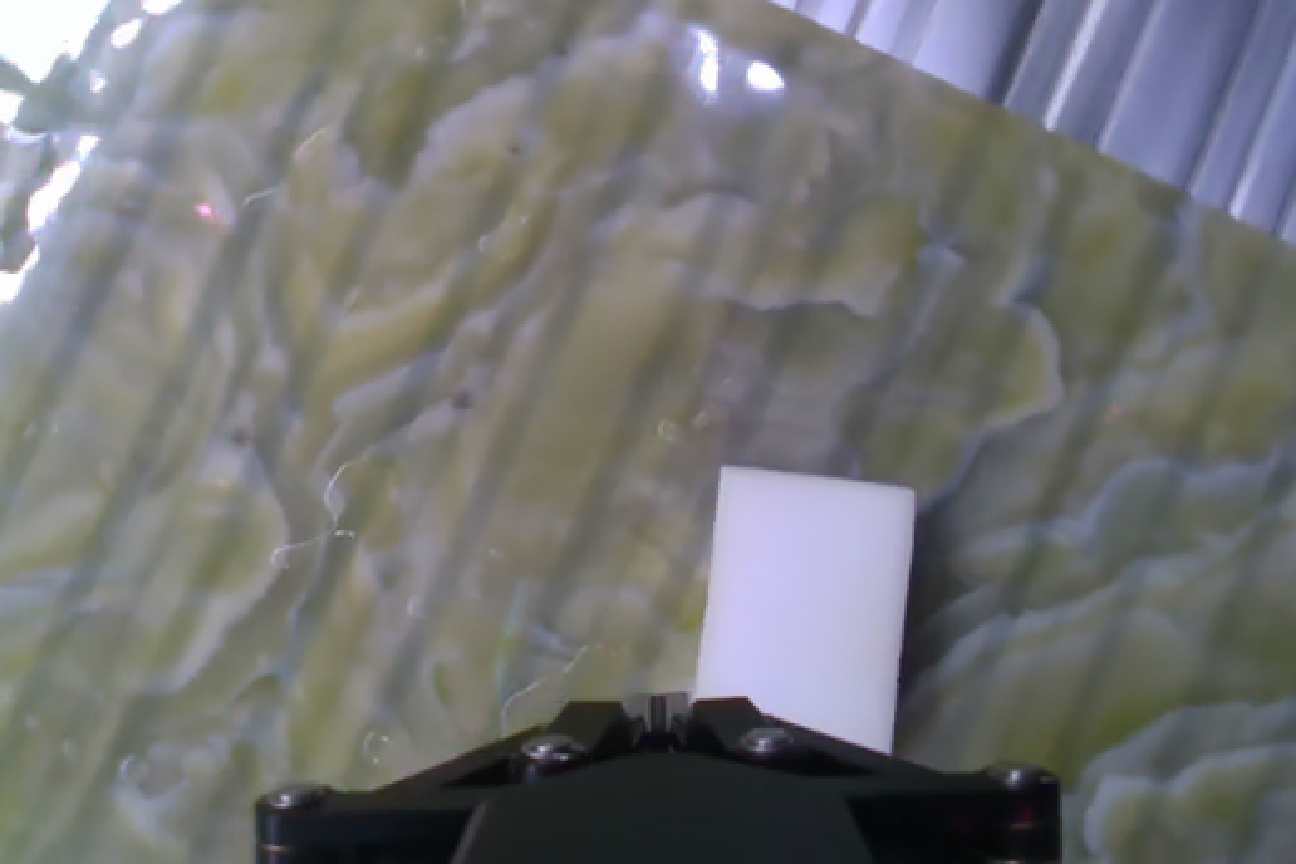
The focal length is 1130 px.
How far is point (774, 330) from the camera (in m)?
0.43
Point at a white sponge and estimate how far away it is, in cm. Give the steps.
Location: (810, 533)
Edge pixels: (708, 597), (903, 620)
Size in the image = sqrt((903 - 708)^2 + (620 - 597)^2) = 196 px
Actual size: about 6.9 cm
Distance from the camera = focal length * actual size / size in the image = 1130 * 6.9 / 196 = 39.8 cm
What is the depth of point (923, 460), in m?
0.43
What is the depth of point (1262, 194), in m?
0.45
